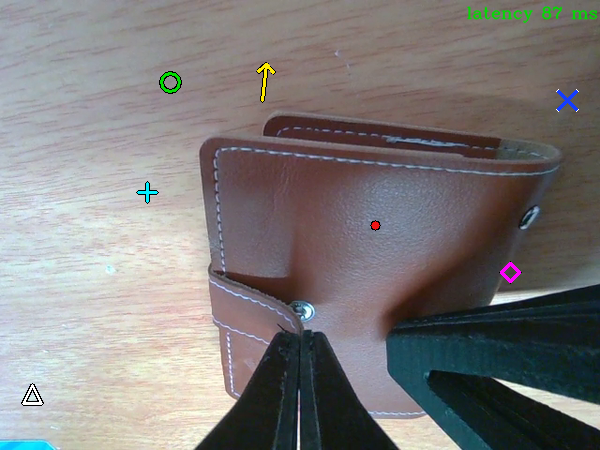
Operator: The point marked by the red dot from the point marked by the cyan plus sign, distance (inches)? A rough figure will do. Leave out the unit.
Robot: 3
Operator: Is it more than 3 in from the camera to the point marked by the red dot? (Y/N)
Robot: Y.
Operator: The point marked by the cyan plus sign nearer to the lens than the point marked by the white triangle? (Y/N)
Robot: Y.
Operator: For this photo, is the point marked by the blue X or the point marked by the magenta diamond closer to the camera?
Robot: point marked by the blue X
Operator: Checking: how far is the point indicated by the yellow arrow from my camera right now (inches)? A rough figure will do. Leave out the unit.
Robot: 3
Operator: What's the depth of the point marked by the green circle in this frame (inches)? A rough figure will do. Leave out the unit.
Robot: 4
